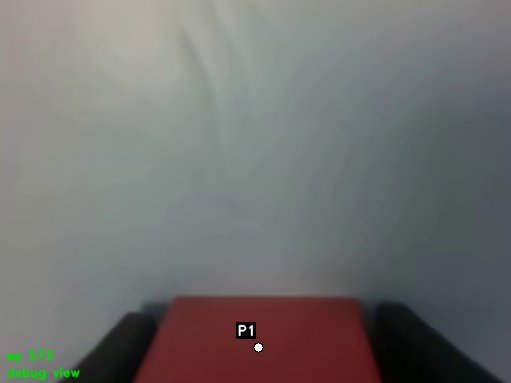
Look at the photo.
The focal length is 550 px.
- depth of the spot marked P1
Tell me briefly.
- The spot marked P1 appears at a camera distance of 105 mm.
